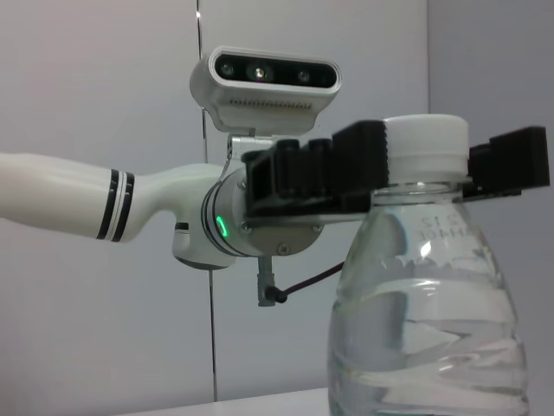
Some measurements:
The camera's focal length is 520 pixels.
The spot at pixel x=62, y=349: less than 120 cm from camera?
Yes

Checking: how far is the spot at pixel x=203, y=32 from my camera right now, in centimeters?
75 cm

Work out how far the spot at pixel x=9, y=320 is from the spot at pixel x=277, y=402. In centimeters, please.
38 cm

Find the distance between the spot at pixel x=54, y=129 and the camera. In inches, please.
28 in

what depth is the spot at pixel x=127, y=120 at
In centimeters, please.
73 cm

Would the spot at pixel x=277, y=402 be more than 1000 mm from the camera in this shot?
No

